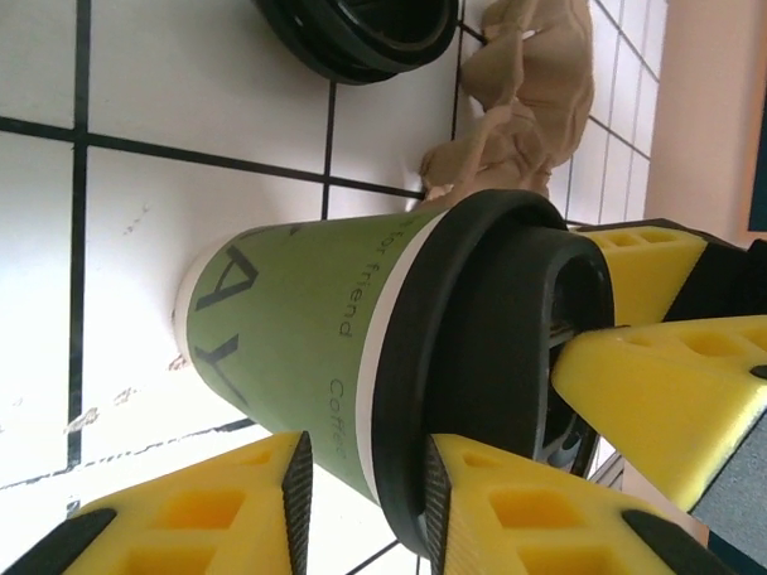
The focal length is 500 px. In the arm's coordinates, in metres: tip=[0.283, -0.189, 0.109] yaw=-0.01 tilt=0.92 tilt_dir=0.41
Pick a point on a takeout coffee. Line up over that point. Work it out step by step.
Takeout coffee: pixel (300, 336)
Spot straight below the gripper: (368, 456)
Gap right in the image ≈ 0.010 m (as if seen from straight overhead; perspective puts the point's pixel left of the landing spot)
Gap up in the image ≈ 0.017 m
Image right, in the arm's axes = (cos(yaw), sin(yaw)) = (cos(-0.01), sin(-0.01)) = (1.000, -0.010)
Image up, in the arm's axes = (-sin(yaw), cos(yaw)) = (0.010, 1.000)
Move = gap right × image right + gap up × image up = 0.010 × (1.000, -0.010) + 0.017 × (0.010, 1.000) = (0.010, 0.017) m
Target = tip + move = (0.283, -0.189) + (0.010, 0.017) = (0.293, -0.172) m
Length of the move = √(0.010² + 0.017²) = 0.01972 m
Already lined up (within 0.02 m)? 0.01972 < 0.02, so yes
